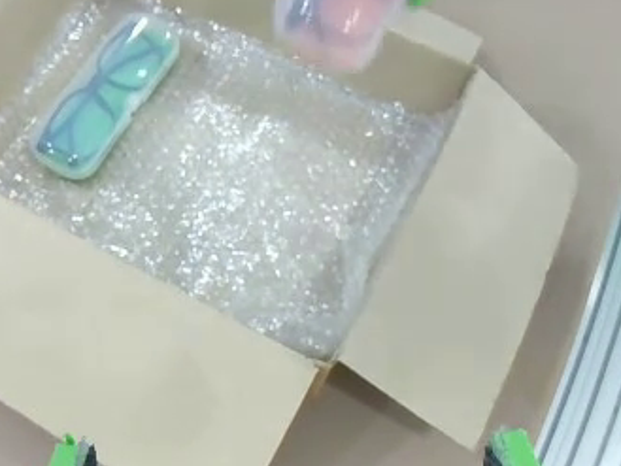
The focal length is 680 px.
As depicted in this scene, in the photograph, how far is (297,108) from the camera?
568 mm

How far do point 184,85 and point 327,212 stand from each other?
0.549ft

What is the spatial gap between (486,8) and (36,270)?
1.613ft

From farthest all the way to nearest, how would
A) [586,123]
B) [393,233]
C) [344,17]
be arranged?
[586,123] → [393,233] → [344,17]

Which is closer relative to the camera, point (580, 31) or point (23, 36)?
point (23, 36)

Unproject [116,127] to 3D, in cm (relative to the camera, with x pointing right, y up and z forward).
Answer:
(-15.5, 8.6, 53.0)

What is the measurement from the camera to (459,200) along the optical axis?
448 millimetres

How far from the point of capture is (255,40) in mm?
581

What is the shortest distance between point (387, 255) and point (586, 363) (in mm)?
372

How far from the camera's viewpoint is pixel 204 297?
498 millimetres

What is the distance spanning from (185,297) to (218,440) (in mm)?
90

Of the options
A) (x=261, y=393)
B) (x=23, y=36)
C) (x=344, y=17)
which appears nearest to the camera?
(x=344, y=17)

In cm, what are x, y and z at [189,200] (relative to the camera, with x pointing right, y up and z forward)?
(-9.4, 2.5, 52.9)

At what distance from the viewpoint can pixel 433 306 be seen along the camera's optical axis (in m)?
0.42

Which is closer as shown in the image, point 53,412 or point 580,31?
point 53,412

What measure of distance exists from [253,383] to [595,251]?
0.33 m

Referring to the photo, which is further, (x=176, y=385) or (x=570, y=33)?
(x=570, y=33)

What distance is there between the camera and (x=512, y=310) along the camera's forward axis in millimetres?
456

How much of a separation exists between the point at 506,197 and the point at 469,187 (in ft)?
0.12

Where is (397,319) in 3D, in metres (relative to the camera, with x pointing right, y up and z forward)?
(0.053, -0.052, 0.409)

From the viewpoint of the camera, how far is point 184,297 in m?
0.40

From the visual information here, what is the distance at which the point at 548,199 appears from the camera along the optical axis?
492mm

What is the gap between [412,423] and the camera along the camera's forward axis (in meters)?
0.48
